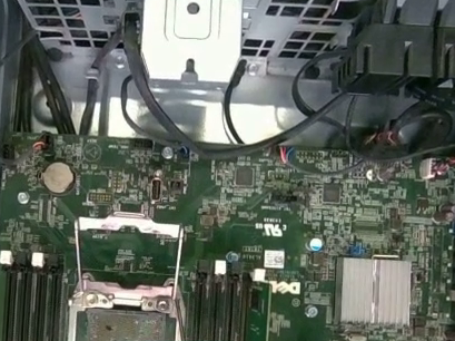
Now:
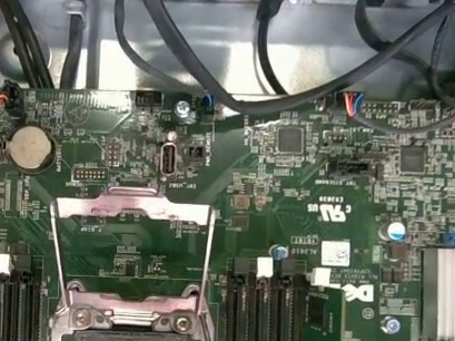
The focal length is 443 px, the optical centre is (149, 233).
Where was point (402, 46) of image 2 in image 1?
[323, 114]
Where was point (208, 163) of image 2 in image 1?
[185, 191]
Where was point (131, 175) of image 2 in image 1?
[129, 199]
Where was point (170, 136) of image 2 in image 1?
[158, 173]
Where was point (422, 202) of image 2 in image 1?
[337, 224]
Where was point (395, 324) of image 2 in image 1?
[314, 311]
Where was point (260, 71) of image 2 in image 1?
[226, 125]
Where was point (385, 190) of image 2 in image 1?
[311, 214]
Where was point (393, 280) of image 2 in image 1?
[314, 279]
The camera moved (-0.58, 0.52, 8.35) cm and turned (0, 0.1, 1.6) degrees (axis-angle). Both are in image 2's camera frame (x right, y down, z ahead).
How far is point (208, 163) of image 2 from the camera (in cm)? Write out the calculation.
In image 1: (185, 191)
Lens distortion: small
Without the rotation = (185, 191) rotated by (0, -0.1, -1.6) degrees = (183, 190)
Parallax in y = 190 - 163 = 27 px
Pixels from centre = 190 - 233 = -43 px
Depth = (focal length * move down - pixels from centre * move ahead) / parallax = (443 * 0.52 - (-43) * 8.35) / 27 = (230.36 - (-359.05)) / 27 = 589.41 / 27 = 21.8 cm
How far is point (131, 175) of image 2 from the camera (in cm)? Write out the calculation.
In image 1: (129, 199)
Lens distortion: small
Without the rotation = (129, 199) rotated by (0, -0.1, -1.6) degrees = (127, 200)
Parallax in y = 200 - 175 = 25 px
Pixels from centre = 200 - 233 = -33 px
Depth = (focal length * move down - pixels from centre * move ahead) / parallax = (443 * 0.52 - (-33) * 8.35) / 25 = (230.36 - (-275.55)) / 25 = 505.91 / 25 = 20.2 cm
